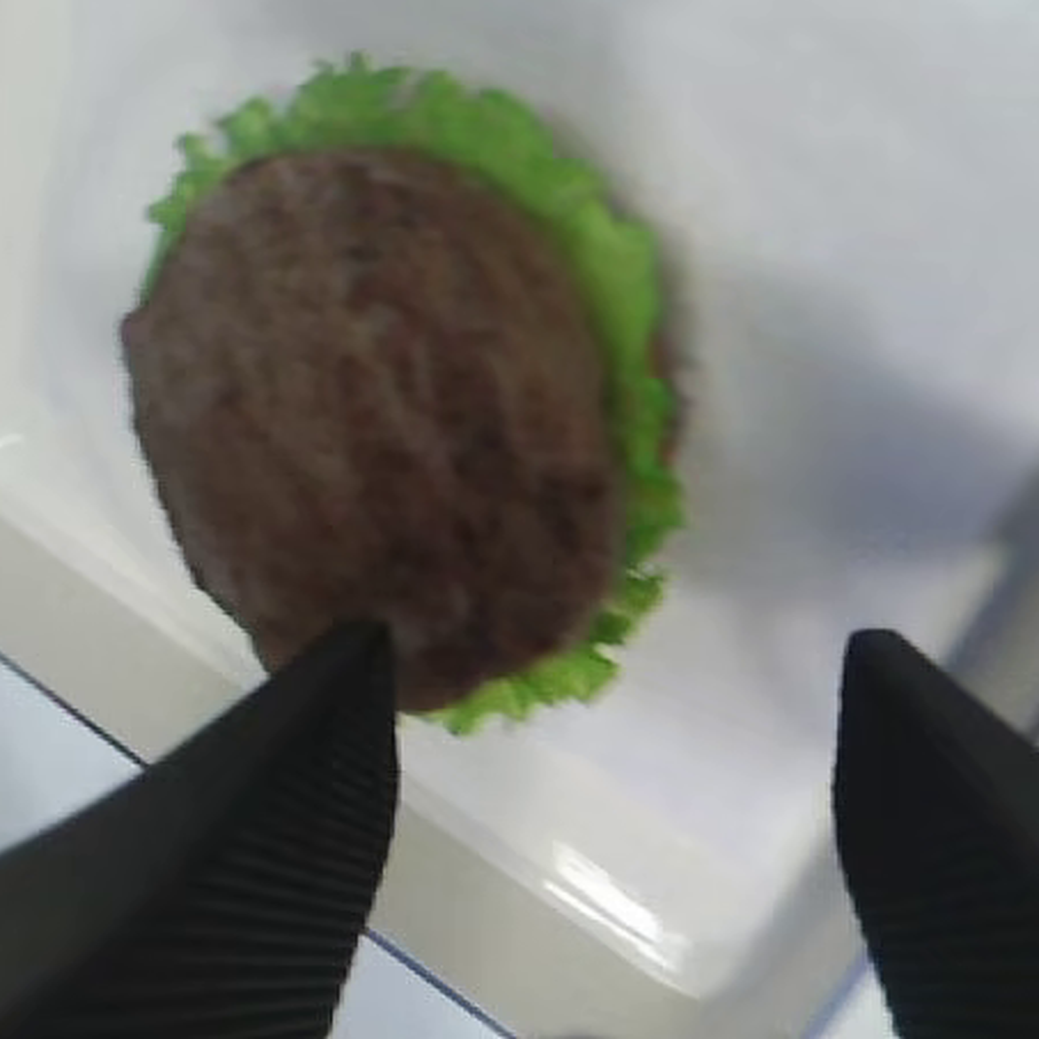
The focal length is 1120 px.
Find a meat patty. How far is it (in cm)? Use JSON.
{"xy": [368, 375], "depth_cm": 15.3}
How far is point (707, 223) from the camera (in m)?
0.18
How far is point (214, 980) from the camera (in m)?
0.07
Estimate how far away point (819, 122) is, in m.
0.17
